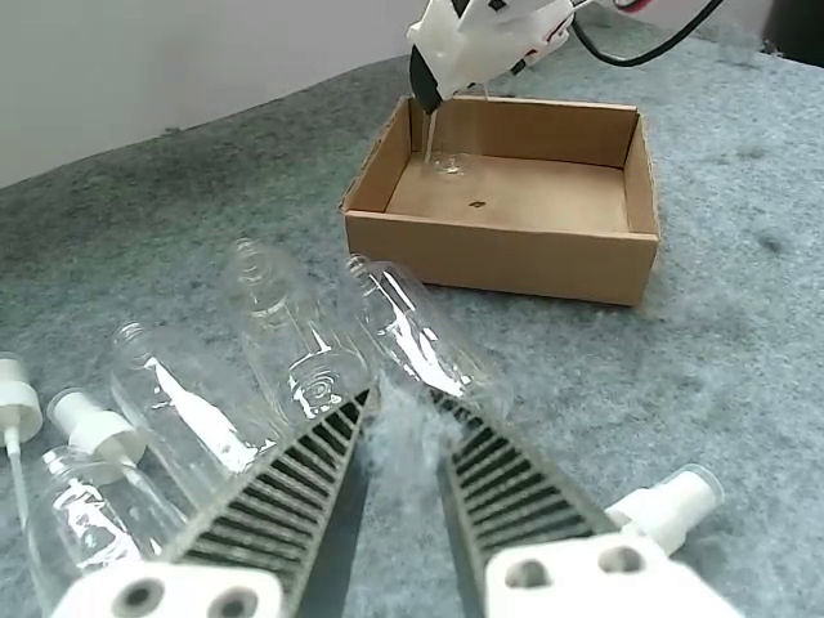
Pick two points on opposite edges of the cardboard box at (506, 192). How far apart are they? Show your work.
Physical size ≈ 15.8 cm
Edges: (359, 176), (656, 209)
Apparent size = sqrt((656 - 359)^2 + (209 - 176)^2) = 299 px
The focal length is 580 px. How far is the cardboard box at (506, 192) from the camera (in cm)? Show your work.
Distance from the camera = focal length * physical size / apparent size = 580 * 15.8 / 299 = 30.6 cm
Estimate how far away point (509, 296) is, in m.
0.30
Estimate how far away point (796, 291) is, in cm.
30.0
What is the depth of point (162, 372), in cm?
27.0
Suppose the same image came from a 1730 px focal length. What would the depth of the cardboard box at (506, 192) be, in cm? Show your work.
Distance from the camera = focal length * physical size / apparent size = 1730 * 15.8 / 299 = 91.4 cm
